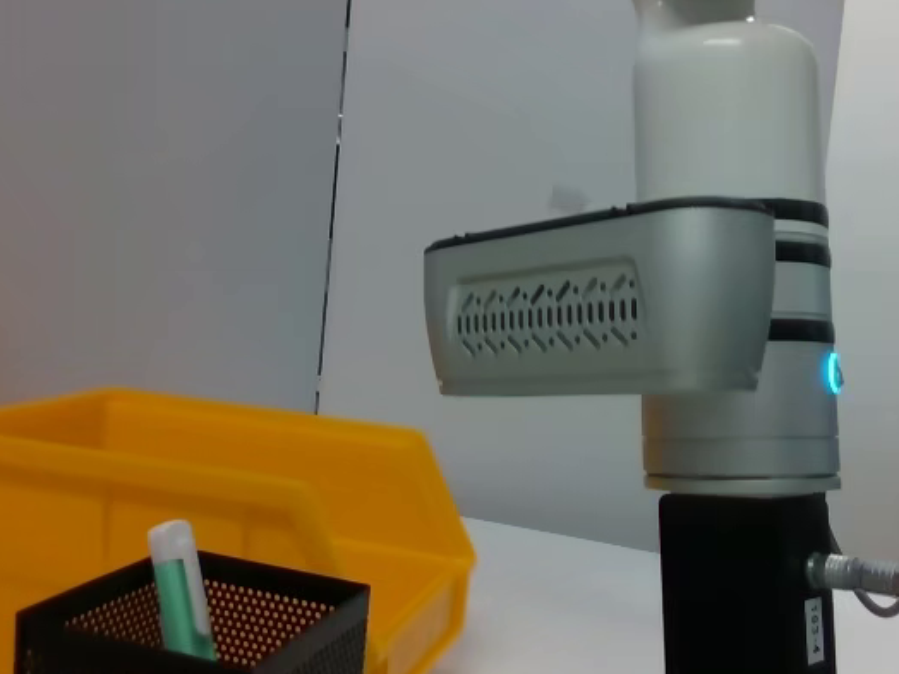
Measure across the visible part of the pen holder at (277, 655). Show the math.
Real size ≈ 9.8 cm
Edge pixels: (16, 637), (366, 637)
Size in the image = 366 - 16 = 350 px
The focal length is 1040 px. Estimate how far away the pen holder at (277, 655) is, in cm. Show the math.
Distance = focal length · real size / size in the image = 1040 · 9.8 / 350 = 29.1 cm
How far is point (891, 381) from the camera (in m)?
2.748
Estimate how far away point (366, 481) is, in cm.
53.4
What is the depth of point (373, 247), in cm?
89.4
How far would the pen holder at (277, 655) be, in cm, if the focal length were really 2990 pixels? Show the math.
Distance = focal length · real size / size in the image = 2990 · 9.8 / 350 = 83.7 cm
